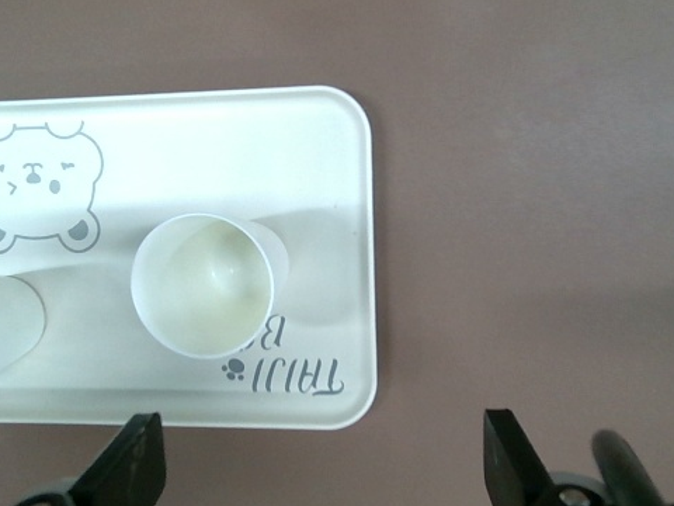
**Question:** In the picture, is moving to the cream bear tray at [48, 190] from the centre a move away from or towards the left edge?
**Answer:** towards

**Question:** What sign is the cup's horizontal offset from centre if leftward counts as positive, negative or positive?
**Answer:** positive

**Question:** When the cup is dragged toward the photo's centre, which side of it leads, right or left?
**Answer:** right

